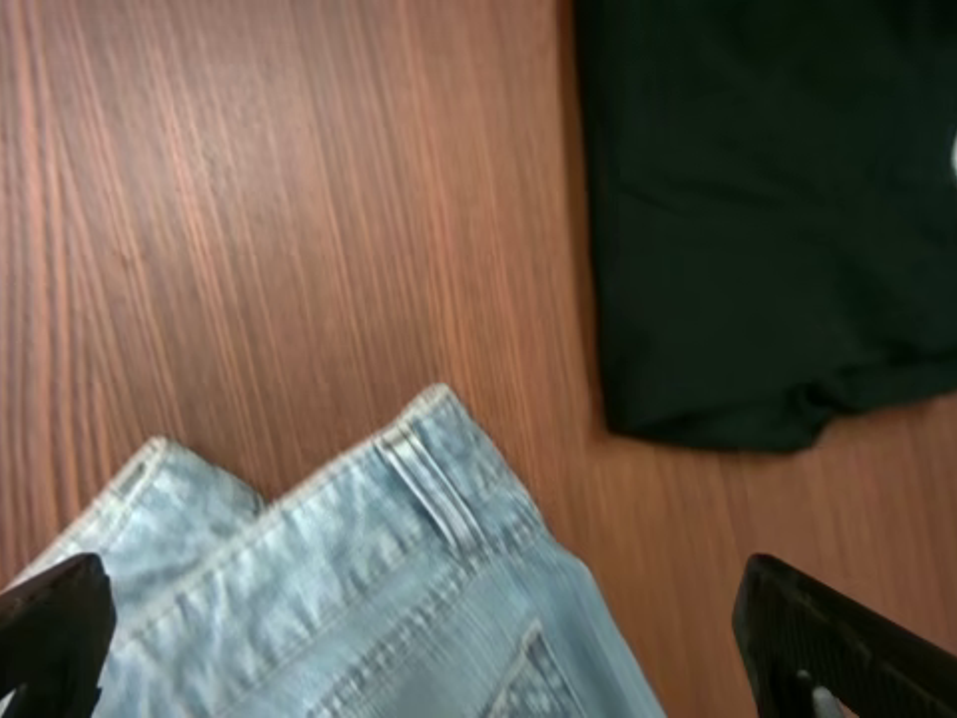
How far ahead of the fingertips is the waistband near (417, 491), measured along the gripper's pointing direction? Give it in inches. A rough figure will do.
4 in
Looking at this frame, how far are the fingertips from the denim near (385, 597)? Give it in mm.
122 mm
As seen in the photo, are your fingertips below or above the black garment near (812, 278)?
Below
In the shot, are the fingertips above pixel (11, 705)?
Yes
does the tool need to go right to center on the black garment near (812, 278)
Yes
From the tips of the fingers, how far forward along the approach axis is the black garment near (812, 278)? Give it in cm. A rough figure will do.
20 cm
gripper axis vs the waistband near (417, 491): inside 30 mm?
No
